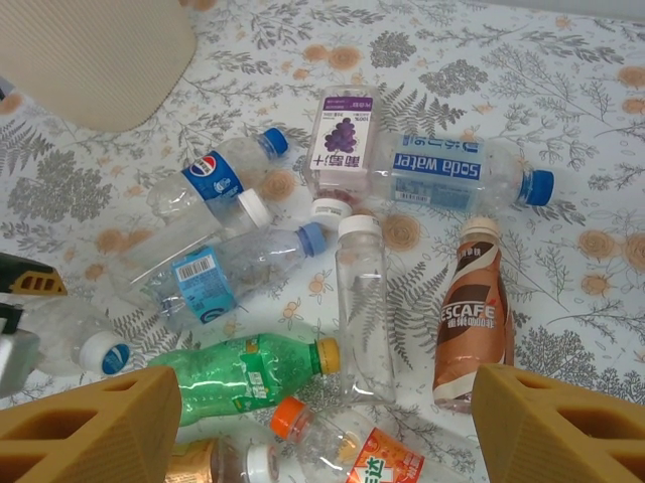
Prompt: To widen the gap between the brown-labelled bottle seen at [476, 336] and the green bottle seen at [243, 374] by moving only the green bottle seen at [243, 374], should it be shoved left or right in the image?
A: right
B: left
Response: B: left

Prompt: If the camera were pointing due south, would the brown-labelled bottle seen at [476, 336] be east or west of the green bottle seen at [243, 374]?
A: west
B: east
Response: A: west

